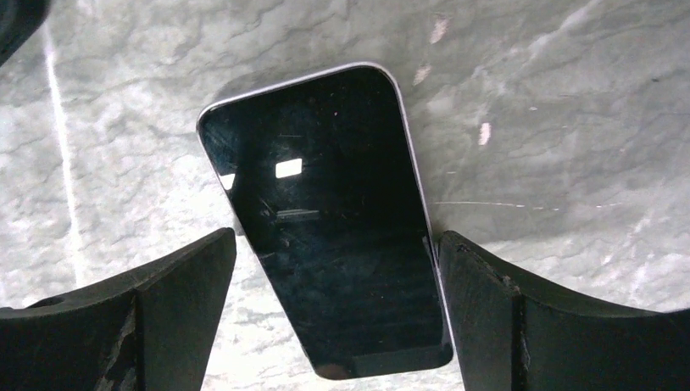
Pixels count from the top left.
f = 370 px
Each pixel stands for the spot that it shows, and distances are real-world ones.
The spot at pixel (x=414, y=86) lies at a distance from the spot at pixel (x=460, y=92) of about 16 mm.
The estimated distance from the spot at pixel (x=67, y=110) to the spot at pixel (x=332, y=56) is 102 mm.
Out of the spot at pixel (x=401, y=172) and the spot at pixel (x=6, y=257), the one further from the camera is the spot at pixel (x=6, y=257).
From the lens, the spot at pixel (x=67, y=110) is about 137 mm away.
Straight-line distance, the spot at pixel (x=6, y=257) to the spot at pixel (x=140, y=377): 142 mm.
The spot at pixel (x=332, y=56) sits 122 mm from the camera.
